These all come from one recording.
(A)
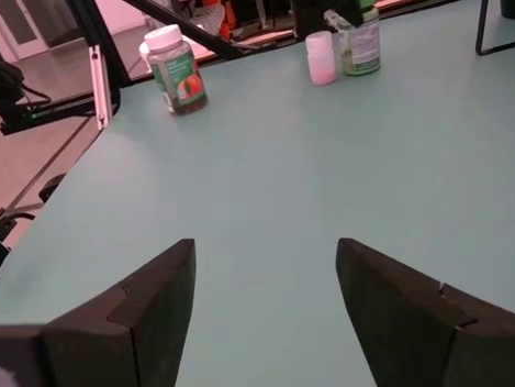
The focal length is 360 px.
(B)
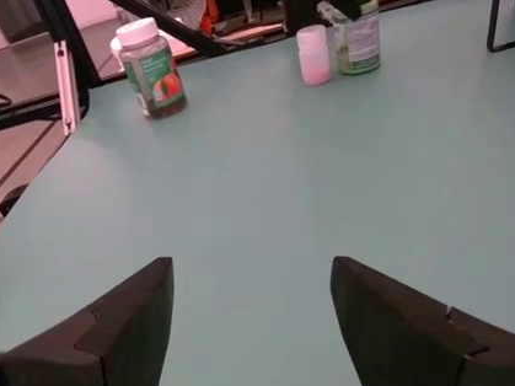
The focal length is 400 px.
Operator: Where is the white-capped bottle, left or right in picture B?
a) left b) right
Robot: a
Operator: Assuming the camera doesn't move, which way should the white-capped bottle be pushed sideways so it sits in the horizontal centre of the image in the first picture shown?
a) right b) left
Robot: a
